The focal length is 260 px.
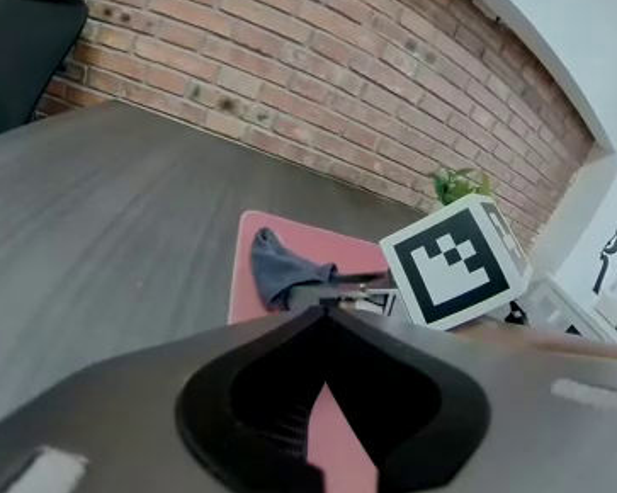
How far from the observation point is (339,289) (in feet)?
0.675

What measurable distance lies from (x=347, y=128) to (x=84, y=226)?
0.628 meters

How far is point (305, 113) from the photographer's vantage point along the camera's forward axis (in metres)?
0.609

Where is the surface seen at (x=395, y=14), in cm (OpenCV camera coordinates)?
(22.4, -58.6, 46.3)

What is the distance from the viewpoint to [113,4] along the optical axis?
366 millimetres

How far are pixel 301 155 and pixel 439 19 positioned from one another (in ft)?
1.841

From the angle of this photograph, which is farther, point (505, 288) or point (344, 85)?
point (344, 85)

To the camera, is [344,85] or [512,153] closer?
[344,85]

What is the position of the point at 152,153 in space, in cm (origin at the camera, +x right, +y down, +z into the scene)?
(-28.8, -15.6, 40.6)

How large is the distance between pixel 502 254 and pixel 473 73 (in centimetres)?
79.3

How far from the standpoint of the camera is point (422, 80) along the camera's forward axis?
0.579 meters

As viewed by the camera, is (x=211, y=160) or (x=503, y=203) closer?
(x=211, y=160)

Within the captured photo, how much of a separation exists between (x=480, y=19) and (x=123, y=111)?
102.3 centimetres

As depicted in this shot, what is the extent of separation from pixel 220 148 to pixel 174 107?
0.188 metres

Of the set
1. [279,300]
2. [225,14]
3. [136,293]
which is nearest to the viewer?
[136,293]

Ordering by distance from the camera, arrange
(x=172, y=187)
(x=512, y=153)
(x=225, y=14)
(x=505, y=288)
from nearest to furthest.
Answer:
1. (x=505, y=288)
2. (x=172, y=187)
3. (x=225, y=14)
4. (x=512, y=153)

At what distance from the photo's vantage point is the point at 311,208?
0.517 metres

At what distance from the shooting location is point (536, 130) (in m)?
0.707

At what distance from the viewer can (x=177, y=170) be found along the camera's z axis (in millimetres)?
404

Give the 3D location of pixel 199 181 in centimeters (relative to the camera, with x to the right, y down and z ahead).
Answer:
(-18.9, -10.6, 41.3)

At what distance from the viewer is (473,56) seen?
0.539 meters

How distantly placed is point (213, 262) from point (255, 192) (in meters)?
0.211

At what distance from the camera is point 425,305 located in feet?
0.460
